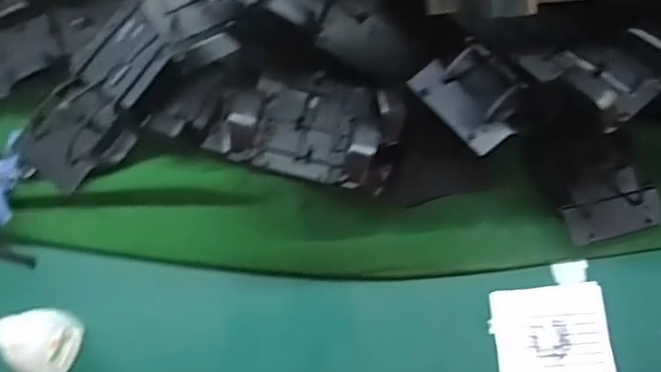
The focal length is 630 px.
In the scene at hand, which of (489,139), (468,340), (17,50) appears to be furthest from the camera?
(17,50)

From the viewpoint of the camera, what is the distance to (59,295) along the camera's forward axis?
44.2 centimetres

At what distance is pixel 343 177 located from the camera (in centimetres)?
35.8

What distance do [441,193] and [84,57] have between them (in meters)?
0.270

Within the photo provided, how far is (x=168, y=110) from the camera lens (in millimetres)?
455

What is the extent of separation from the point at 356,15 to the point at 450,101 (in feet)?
0.268

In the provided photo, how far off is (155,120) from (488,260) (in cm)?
24.4

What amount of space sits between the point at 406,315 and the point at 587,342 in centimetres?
11.6

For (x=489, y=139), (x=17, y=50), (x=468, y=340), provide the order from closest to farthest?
1. (x=489, y=139)
2. (x=468, y=340)
3. (x=17, y=50)

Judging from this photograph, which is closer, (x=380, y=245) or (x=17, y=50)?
(x=380, y=245)

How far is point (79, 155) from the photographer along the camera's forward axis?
1.454 feet

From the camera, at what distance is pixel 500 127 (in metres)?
0.369

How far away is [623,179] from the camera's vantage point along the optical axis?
409 mm

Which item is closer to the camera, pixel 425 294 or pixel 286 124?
pixel 286 124

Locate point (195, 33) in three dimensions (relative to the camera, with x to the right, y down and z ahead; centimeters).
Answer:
(-7.9, -9.2, 39.0)

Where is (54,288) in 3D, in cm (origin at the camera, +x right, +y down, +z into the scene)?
(-17.2, 6.3, 44.3)

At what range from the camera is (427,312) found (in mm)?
417

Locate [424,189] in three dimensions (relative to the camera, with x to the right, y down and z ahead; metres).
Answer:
(0.065, 0.002, 0.429)

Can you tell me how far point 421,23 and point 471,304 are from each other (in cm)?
18.4

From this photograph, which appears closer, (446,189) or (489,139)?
(489,139)

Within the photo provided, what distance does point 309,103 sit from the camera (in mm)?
386

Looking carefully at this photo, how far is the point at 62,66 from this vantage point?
485mm

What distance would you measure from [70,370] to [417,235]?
0.228 metres
